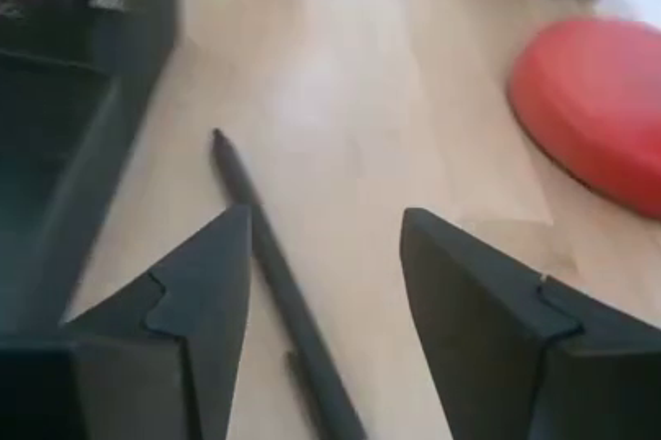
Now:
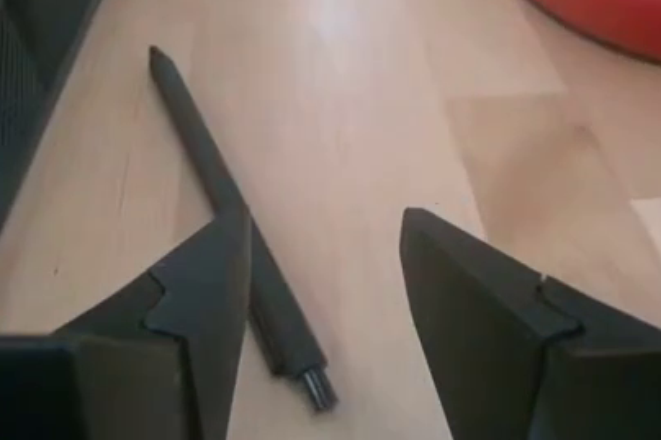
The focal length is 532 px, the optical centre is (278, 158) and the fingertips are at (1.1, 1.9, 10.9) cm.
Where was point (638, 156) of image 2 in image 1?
[609, 289]
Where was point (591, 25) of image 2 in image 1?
[575, 167]
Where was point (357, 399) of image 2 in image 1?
out of view
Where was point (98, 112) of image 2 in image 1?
[167, 183]
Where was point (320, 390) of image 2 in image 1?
out of view
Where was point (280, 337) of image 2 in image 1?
[328, 412]
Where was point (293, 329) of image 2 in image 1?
[339, 406]
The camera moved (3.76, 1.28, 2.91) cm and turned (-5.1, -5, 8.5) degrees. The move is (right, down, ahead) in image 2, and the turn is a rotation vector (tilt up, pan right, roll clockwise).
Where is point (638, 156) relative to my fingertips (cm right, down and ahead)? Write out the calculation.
Same point in image 1: (609, 289)
Lens distortion: small
With the camera's turn undone = (609, 289) rotated by (5.1, 5, -8.5) degrees = (685, 191)
Disparity in x = 685 − 638 = 47 px
Pixels from centre = 685 − 278 = 407 px
Depth = (focal length × move right − pixels from centre × move ahead) ÷ disparity = (532 × 3.76 − 407 × 2.91) ÷ 47 = (2000.32 − 1184.37) ÷ 47 = 815.95 ÷ 47 = 17.4 cm
Right of the camera = (x − centre x) × depth ÷ focal length = (638 − 278) × 17.4 ÷ 532 = 11.8 cm
Down from the camera = (y − centre y) × depth ÷ focal length = (156 − 158) × 17.4 ÷ 532 = -0.1 cm
From the fingertips = (right, down, depth) − fingertips = (11.8, -0.1, 17.4) − (1.1, 1.9, 10.9) = (10.7, -2.0, 6.5) cm
Would closing now pinch that exact spot? no
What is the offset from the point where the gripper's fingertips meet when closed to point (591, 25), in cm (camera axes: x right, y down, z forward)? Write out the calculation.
Same point in image 1: (575, 167)
Lens distortion: small
With the camera's turn undone = (575, 167) rotated by (5.1, 5, -8.5) degrees = (636, 69)
Disparity in x = 636 − 591 = 45 px
Pixels from centre = 636 − 278 = 358 px
Depth = (focal length × move right − pixels from centre × move ahead) ÷ disparity = (532 × 3.76 − 358 × 2.91) ÷ 45 = (2000.32 − 1041.78) ÷ 45 = 958.54 ÷ 45 = 21.3 cm
Right of the camera ≈ 12.7 cm
Down from the camera ≈ -5.4 cm
From the fingertips = (right, down, depth) − fingertips = (12.7, -5.4, 21.3) − (1.1, 1.9, 10.9) = (11.6, -7.3, 10.4) cm
Would closing now pinch that exact spot? no
